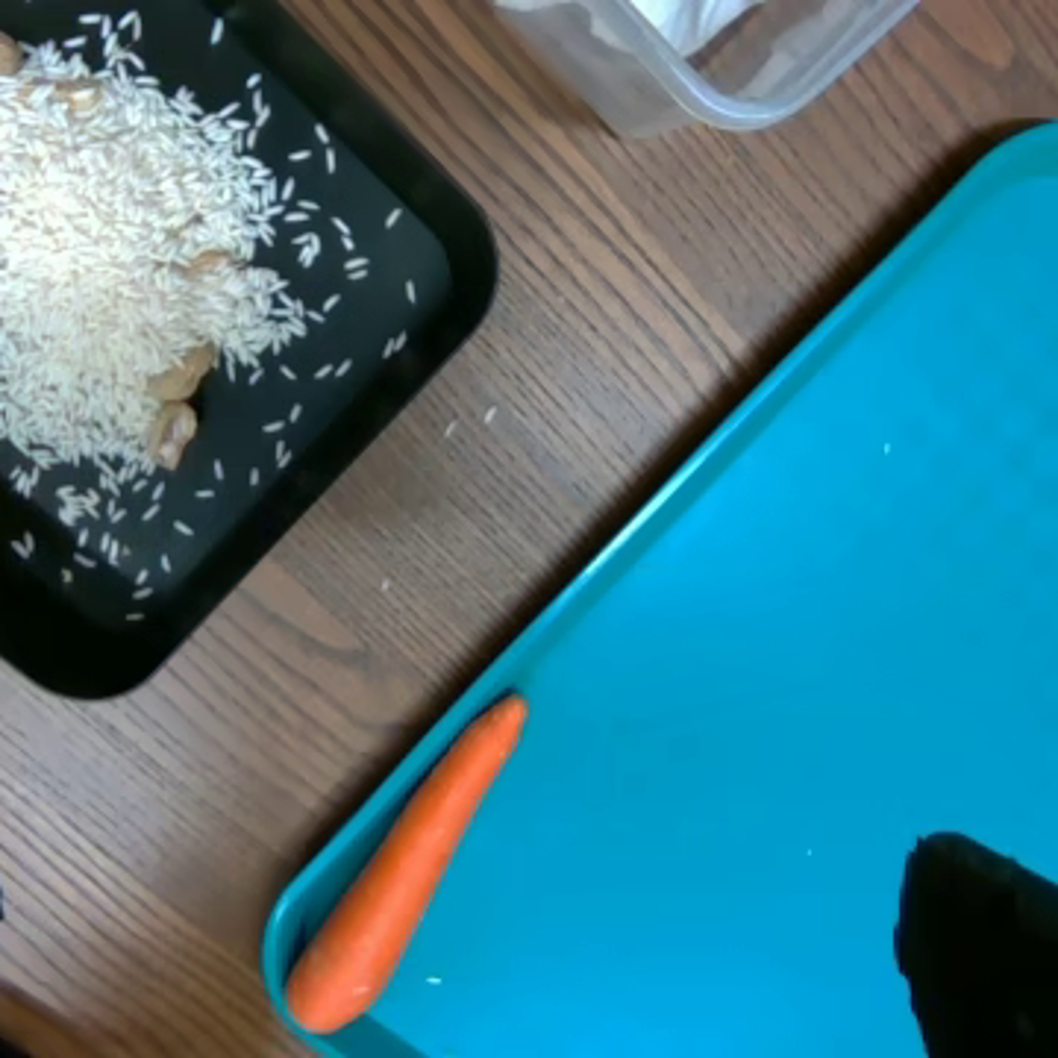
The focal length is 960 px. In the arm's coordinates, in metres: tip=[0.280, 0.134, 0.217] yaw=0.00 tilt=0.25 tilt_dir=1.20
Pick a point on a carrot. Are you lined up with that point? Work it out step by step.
Carrot: pixel (351, 956)
Going straight down, the gripper lands at: (383, 484)
Error right in the image ≈ -0.012 m
Error up in the image ≈ -0.157 m
Image right, in the arm's axes = (cos(yaw), sin(yaw)) = (cos(0.00), sin(0.00)) = (1.000, 0.000)
Image up, in the arm's axes = (-sin(yaw), cos(yaw)) = (0.000, 1.000)
Move = error right * image right + error up * image up = -0.012 * (1.000, 0.000) + (-0.157) * (0.000, 1.000) = (-0.012, -0.157) m
Goal = tip + move = (0.280, 0.134) + (-0.012, -0.157) = (0.268, -0.023) m
Length of the move = sqrt((-0.012)^2 + (-0.157)^2) = 0.157 m
Lined up (within 0.02 m)? 0.157 >= 0.02, so no
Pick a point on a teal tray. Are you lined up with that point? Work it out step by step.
Teal tray: pixel (985, 603)
Going straight down, the gripper lands at: (383, 484)
Error right in the image ≈ 0.215 m
Error up in the image ≈ -0.043 m
Image right, in the arm's axes = (cos(yaw), sin(yaw)) = (cos(0.00), sin(0.00)) = (1.000, 0.000)
Image up, in the arm's axes = (-sin(yaw), cos(yaw)) = (0.000, 1.000)
Move = error right * image right + error up * image up = 0.215 * (1.000, 0.000) + (-0.043) * (0.000, 1.000) = (0.215, -0.043) m
Goal = tip + move = (0.280, 0.134) + (0.215, -0.043) = (0.495, 0.091) m
Length of the move = sqrt(0.215^2 + (-0.043)^2) = 0.219 m
Lined up (within 0.02 m)? 0.219 >= 0.02, so no
